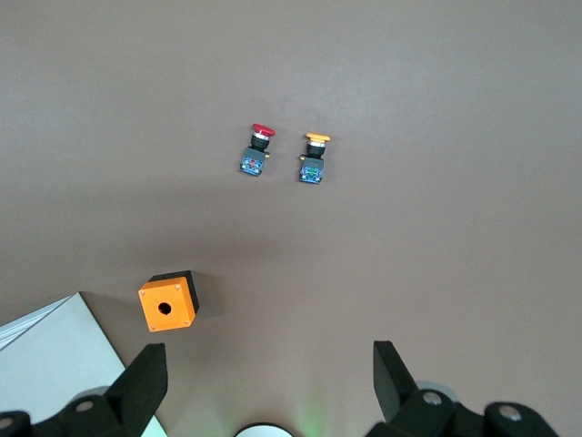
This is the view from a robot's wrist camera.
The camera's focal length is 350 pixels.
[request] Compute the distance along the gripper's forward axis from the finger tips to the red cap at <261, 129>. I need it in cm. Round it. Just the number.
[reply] 41
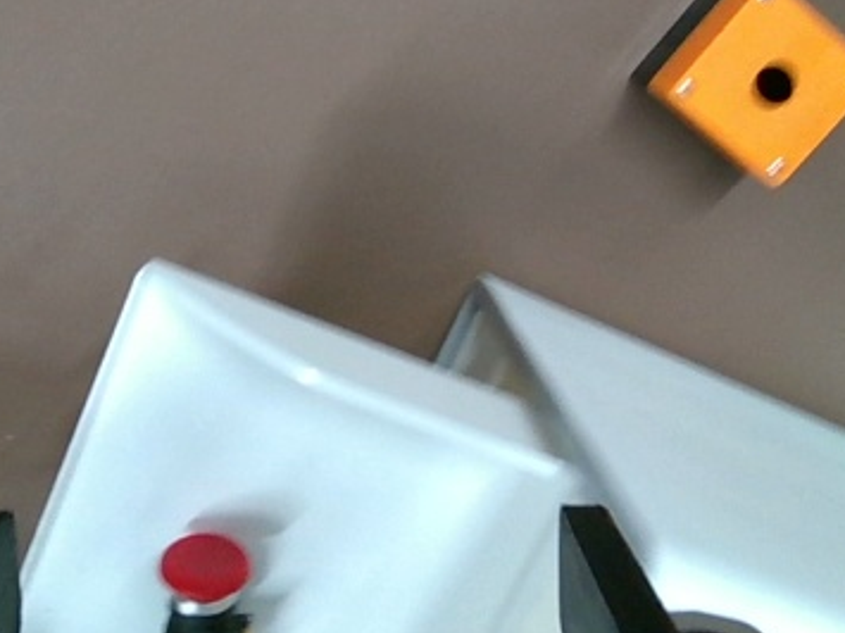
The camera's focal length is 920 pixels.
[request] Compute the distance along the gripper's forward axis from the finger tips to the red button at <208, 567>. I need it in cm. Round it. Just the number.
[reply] 20
